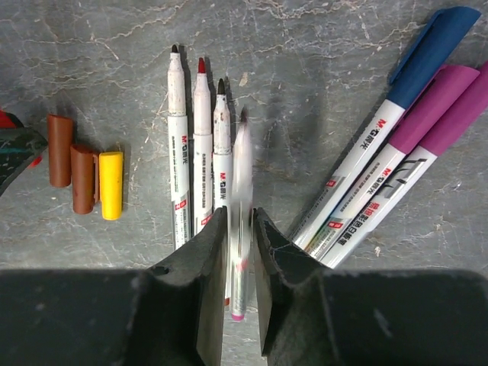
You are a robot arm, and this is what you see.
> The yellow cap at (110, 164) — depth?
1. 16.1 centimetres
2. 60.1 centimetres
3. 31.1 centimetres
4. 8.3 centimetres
1
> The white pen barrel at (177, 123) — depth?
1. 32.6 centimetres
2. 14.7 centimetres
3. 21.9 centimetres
2
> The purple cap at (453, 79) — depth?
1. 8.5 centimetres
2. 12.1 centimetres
2
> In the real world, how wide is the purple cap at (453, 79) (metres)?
0.012 metres.
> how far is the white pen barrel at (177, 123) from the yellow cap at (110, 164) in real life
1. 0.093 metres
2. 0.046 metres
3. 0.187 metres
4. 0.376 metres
2
